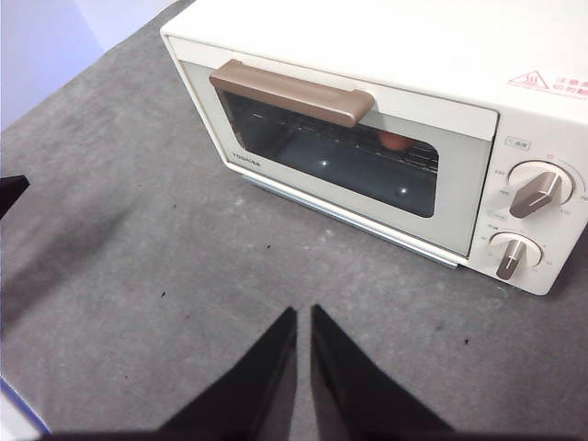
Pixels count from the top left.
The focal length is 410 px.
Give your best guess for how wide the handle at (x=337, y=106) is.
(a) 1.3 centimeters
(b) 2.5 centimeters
b
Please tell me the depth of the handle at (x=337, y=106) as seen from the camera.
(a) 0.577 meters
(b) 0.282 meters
b
